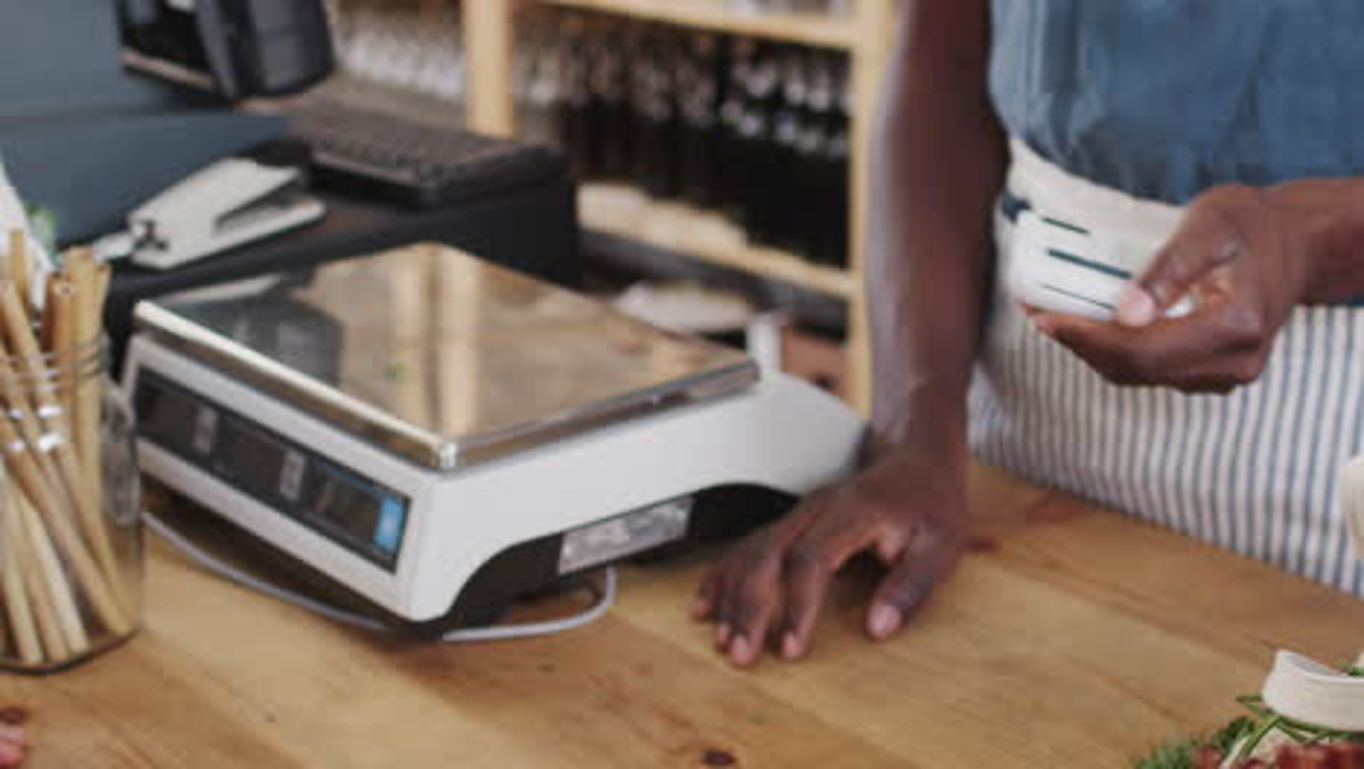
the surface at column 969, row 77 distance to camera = 1.79 metres
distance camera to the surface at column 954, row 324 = 1.73 metres
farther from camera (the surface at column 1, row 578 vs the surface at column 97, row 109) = The surface at column 97, row 109
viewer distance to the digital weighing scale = 1.44 metres
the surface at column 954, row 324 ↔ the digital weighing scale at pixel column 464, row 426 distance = 0.41 metres
